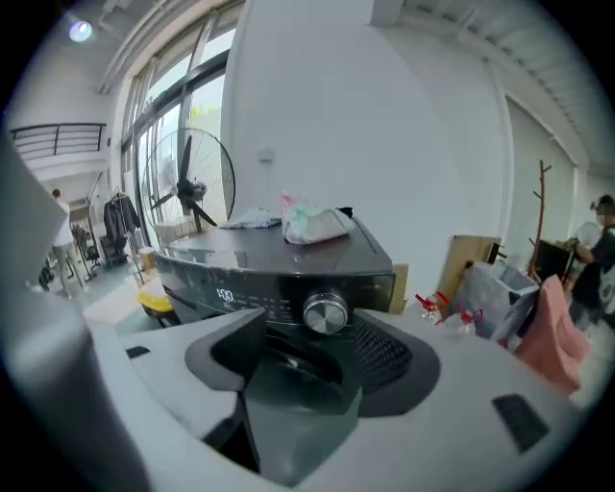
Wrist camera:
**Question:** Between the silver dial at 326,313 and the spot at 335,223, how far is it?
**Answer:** 0.193 m

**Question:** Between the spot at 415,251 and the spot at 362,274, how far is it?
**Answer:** 1.034 m

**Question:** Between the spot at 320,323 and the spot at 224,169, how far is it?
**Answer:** 1.203 m

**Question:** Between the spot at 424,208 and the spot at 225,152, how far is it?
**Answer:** 1.308 m

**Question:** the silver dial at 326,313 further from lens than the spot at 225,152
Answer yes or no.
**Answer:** No

